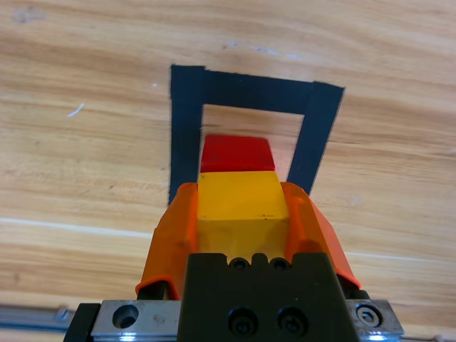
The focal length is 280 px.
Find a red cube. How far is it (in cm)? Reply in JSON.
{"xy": [236, 153], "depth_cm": 15.7}
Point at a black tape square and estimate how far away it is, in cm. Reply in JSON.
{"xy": [256, 92], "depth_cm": 16.7}
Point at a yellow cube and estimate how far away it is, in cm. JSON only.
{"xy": [242, 202], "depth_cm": 12.5}
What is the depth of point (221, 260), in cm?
8.1
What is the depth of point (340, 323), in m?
0.06
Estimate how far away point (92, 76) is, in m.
0.16
